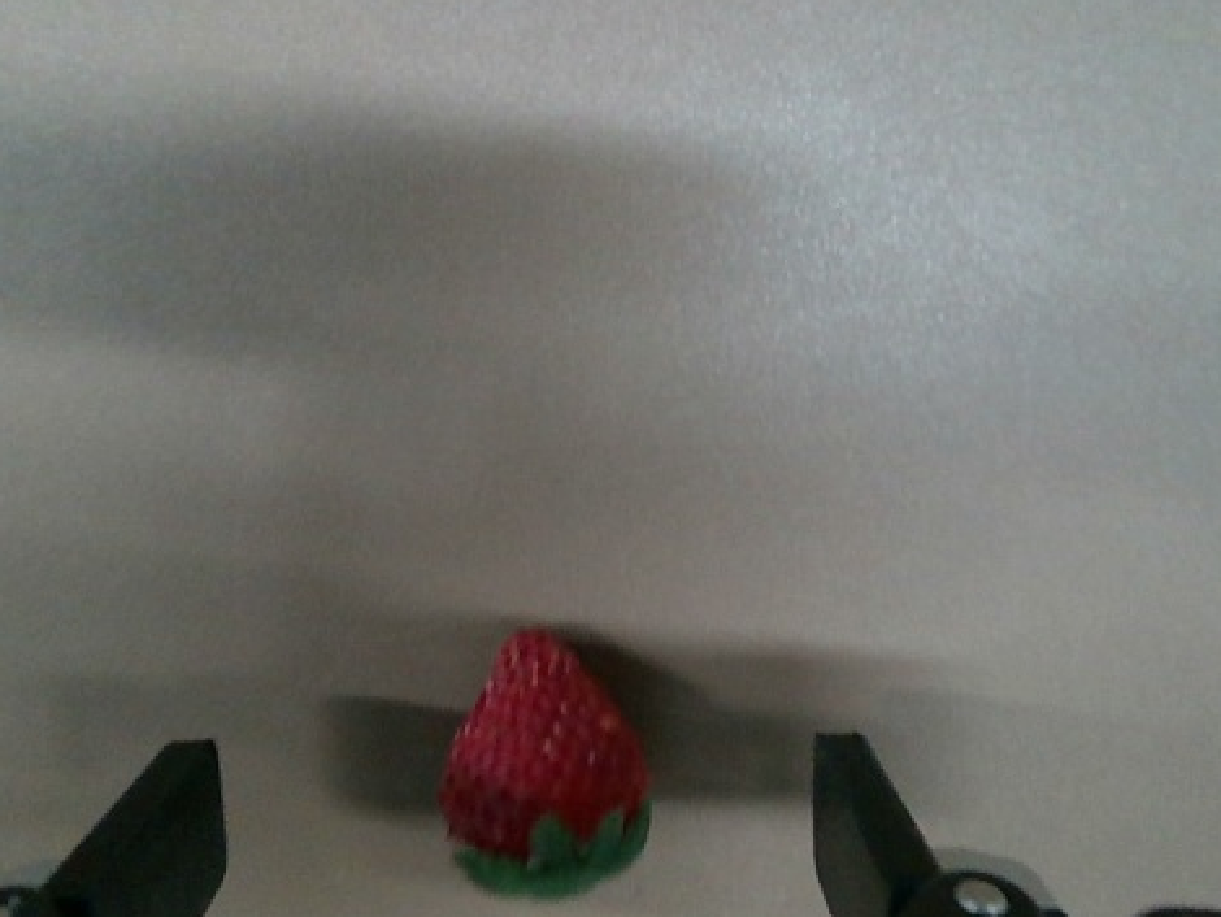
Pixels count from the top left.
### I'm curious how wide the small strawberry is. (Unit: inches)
~1.3 inches.

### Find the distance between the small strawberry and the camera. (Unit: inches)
~5.7 inches.

